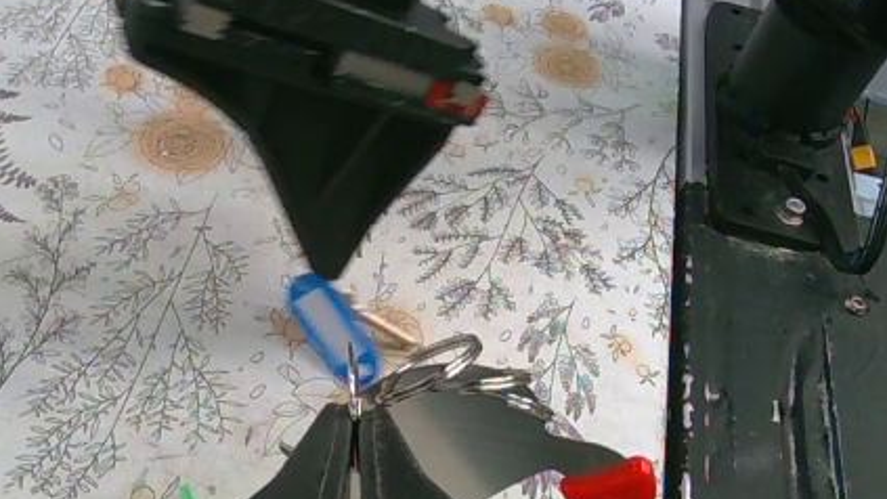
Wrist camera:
Query: how far ahead along the gripper direction is the blue-tagged key seen at x=317, y=307
[meters]
Result: 0.122 meters
Query: how much to nudge the hand left or right for the blue-tagged key seen at x=317, y=307
[meters]
Result: left by 0.017 meters
